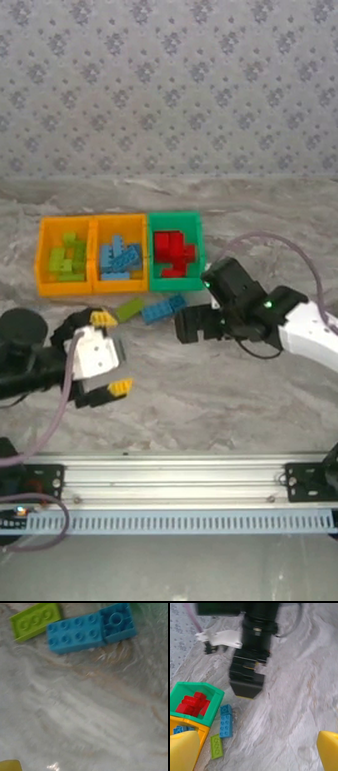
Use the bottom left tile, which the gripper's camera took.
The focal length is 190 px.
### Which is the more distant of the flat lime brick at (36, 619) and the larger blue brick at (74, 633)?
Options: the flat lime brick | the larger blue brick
the flat lime brick

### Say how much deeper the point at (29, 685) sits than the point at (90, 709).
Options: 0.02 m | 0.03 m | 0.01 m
0.03 m

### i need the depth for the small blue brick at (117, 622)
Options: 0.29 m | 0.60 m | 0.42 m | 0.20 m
0.20 m

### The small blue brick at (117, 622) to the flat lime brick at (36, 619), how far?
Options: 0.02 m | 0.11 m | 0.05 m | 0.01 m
0.11 m

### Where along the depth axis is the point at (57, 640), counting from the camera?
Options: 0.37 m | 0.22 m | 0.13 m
0.22 m

